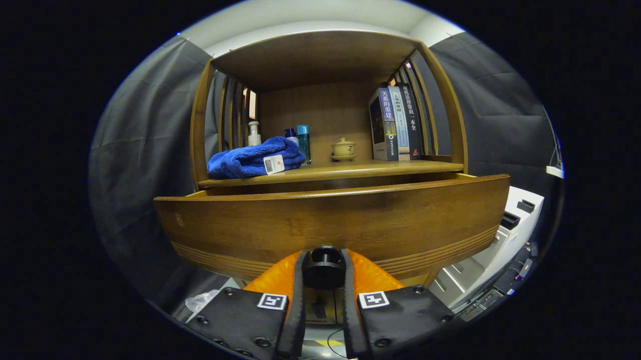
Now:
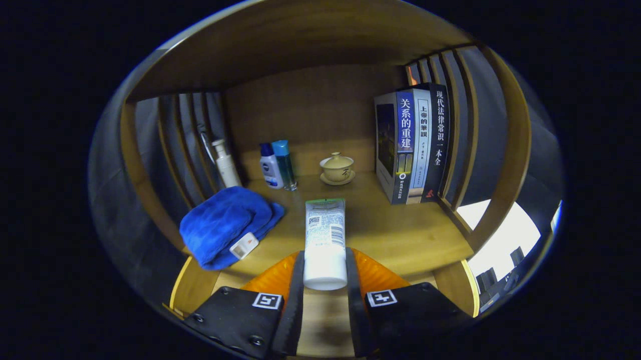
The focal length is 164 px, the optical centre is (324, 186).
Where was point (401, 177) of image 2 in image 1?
[390, 137]
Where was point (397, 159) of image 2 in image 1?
[385, 125]
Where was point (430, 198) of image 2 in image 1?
[416, 156]
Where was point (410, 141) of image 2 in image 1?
[391, 114]
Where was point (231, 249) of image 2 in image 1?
[264, 159]
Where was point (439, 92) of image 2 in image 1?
[405, 87]
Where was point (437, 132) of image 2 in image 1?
[408, 109]
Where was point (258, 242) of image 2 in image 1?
[284, 169]
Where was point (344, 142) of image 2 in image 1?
[348, 135]
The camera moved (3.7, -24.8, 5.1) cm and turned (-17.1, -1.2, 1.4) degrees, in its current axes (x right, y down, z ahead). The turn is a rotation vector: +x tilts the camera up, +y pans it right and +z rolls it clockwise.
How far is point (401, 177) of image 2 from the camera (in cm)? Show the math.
In image 1: (390, 137)
Lens distortion: too large to triangulate
Depth by eye ≈ 28.5 cm
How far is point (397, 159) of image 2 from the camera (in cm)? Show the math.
In image 1: (385, 125)
Lens distortion: too large to triangulate
Depth by eye ≈ 26.9 cm
